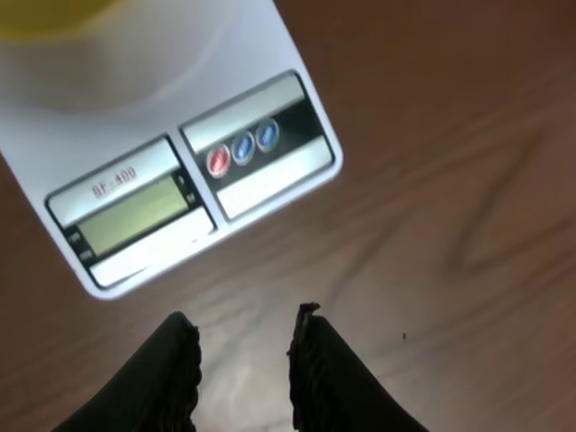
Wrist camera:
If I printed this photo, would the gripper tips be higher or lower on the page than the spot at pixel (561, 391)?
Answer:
higher
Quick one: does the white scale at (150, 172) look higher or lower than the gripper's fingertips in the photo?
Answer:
higher
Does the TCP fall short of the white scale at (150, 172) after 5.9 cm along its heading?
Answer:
yep
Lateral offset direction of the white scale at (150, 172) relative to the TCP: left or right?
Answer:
left
